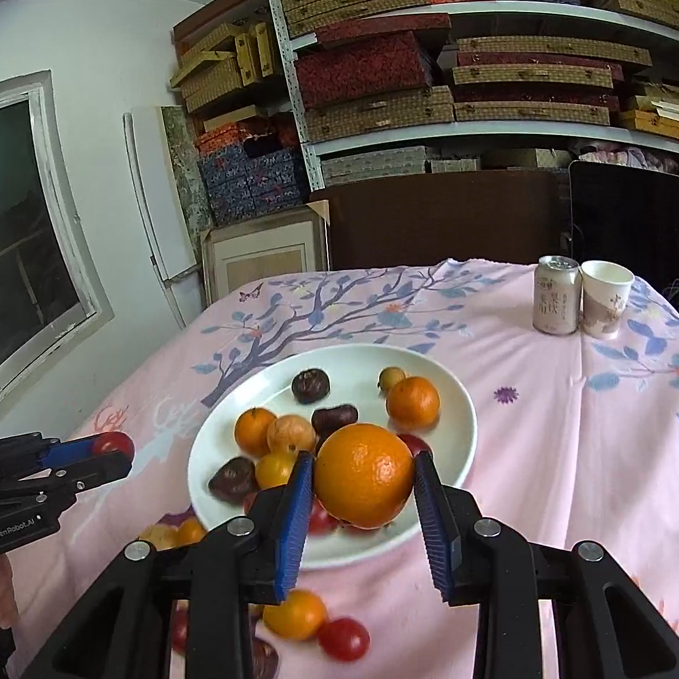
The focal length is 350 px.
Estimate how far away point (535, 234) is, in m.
1.009
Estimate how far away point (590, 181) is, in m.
0.782
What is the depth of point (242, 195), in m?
1.392
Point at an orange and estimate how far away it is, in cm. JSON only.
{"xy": [363, 480], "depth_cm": 10.7}
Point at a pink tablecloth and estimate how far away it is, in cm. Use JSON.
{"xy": [620, 440], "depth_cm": 24.8}
